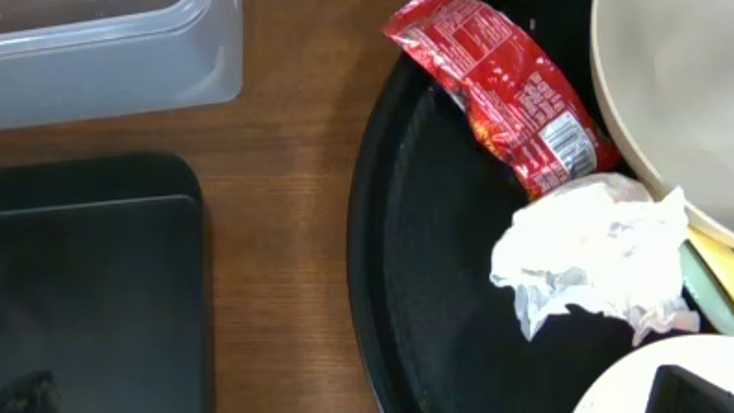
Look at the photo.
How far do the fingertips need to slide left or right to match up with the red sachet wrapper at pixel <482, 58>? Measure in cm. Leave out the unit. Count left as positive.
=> -5.6
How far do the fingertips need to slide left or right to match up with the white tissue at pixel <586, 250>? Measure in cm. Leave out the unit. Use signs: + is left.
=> -9.4
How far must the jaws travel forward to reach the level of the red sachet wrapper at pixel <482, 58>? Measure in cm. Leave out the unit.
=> 20.3
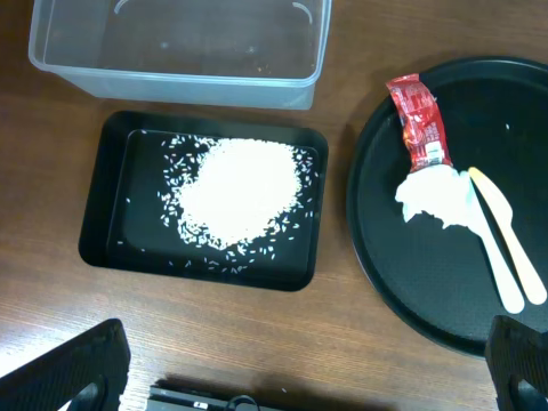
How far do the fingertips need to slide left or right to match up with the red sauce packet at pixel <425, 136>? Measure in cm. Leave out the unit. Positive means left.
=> -13.5
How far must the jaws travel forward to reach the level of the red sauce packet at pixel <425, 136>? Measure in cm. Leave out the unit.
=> 35.8
